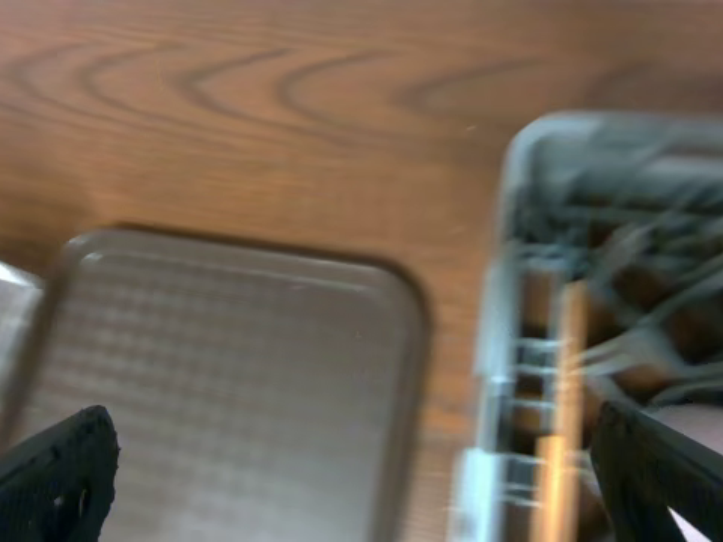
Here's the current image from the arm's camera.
Question: How far from the camera would you say pixel column 207, row 441 is?
Answer: 13.0 inches

Question: Pixel column 668, row 124 and pixel column 646, row 273: distance?
Answer: 4.1 inches

Question: Give the depth of pixel column 514, row 476 relative to the camera.
Answer: 11.0 inches

Question: i need the depth for pixel column 73, row 261
Answer: 15.3 inches

